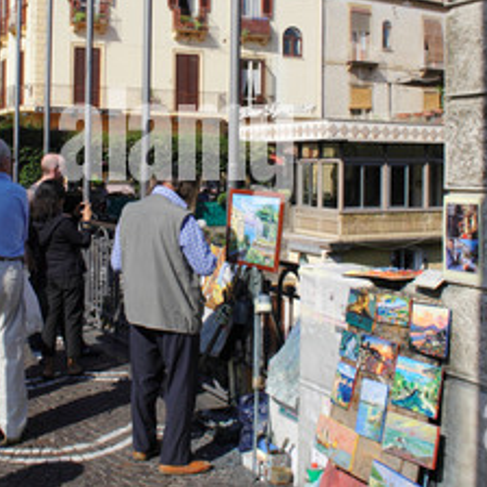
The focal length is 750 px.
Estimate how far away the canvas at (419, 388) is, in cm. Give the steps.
Edges: (425, 360), (413, 413)
True size ≈ 25.3 cm
Size in the image = √((425 − 413)² + (413 − 360)²) = 54 px
Depth = focal length × true size ÷ size in the image = 750 × 25.3 ÷ 54 = 351.4 cm
